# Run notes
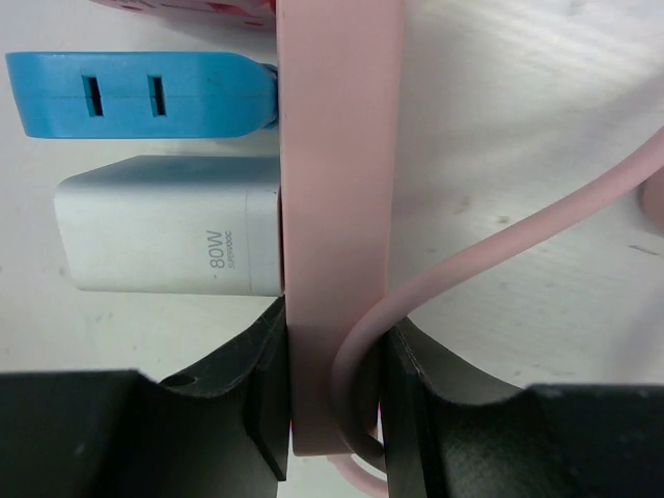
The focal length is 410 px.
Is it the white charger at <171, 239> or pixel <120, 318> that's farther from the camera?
Pixel <120, 318> is further away.
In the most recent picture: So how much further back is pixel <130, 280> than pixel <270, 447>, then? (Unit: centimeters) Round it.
By about 2 centimeters.
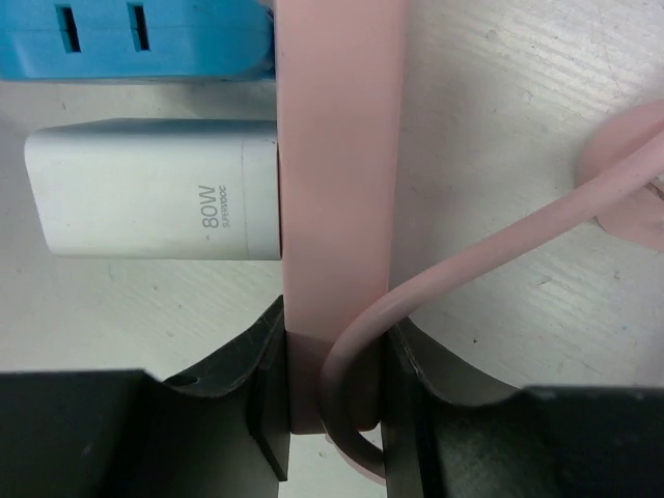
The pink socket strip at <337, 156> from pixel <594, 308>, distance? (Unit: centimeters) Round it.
Looks like 10 centimeters.
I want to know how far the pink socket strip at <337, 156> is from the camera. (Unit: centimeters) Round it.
Its depth is about 9 centimeters.
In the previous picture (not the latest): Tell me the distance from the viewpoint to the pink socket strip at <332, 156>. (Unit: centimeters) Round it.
About 10 centimeters.
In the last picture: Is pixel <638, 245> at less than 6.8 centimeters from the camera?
no
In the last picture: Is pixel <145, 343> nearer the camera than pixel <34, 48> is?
no
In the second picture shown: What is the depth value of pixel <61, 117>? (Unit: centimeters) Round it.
17 centimeters.
